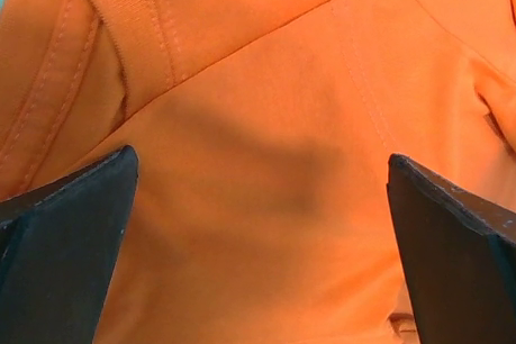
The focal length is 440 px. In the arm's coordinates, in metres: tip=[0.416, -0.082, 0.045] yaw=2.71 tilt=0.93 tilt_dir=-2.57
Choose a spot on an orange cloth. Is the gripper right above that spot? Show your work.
Orange cloth: pixel (272, 14)
Spot straight below the gripper: (223, 147)
Offset right in the image ≈ 0.023 m
Offset up in the image ≈ 0.051 m
Image right, in the arm's axes = (cos(yaw), sin(yaw)) = (cos(2.71), sin(2.71)) = (-0.908, 0.418)
Image up, in the arm's axes = (-sin(yaw), cos(yaw)) = (-0.418, -0.908)
Move = offset right × image right + offset up × image up = 0.023 × (-0.908, 0.418) + 0.051 × (-0.418, -0.908) = (-0.042, -0.037) m
Target = tip + move = (0.416, -0.082) + (-0.042, -0.037) = (0.374, -0.119) m
Distance to move = √((-0.042)² + (-0.037)²) = 0.056 m
Lined up (within 0.02 m)? 0.056 ≥ 0.02, so no
